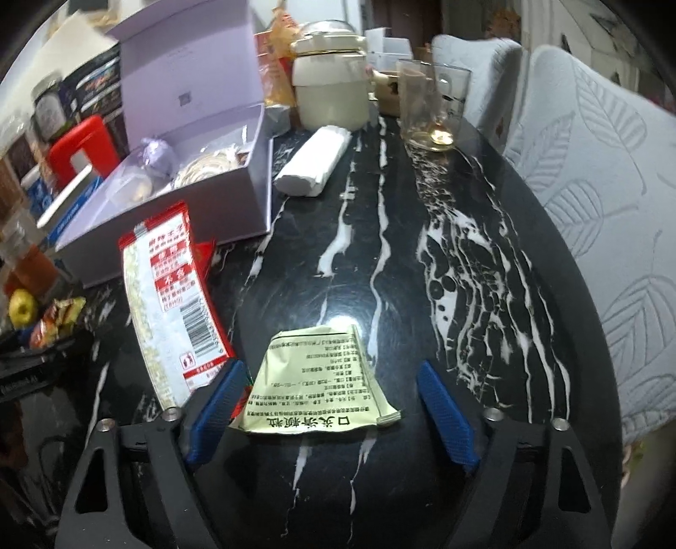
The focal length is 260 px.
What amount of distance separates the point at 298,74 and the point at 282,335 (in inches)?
12.11

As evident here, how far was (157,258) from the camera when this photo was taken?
0.426 feet

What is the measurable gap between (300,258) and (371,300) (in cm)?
5.7

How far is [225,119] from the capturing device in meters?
0.279

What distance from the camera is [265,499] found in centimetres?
8.7

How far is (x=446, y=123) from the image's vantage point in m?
0.228

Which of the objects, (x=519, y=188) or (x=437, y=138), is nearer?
(x=519, y=188)

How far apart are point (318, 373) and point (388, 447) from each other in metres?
0.048

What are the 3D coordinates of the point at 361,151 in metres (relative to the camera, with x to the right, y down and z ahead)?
(0.033, -0.156, 0.267)

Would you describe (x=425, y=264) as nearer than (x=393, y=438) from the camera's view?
No

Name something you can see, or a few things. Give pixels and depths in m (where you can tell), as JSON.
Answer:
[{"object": "cream pot", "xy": [330, 85], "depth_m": 0.234}, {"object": "lilac box", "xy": [178, 199], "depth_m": 0.149}, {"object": "white roll", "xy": [315, 161], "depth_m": 0.218}, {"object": "glass", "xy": [435, 110]}, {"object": "pale green sachet", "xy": [317, 380], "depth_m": 0.102}, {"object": "table", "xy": [423, 211], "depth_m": 0.193}]

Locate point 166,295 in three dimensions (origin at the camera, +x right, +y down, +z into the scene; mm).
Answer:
(-93, 4, 124)

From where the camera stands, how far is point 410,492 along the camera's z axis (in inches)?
3.34

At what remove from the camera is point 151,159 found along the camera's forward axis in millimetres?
240

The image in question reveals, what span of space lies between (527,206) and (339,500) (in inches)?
11.04

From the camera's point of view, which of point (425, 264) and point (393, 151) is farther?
point (393, 151)

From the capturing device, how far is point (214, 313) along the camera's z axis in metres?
0.126

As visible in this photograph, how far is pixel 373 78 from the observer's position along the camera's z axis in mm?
254
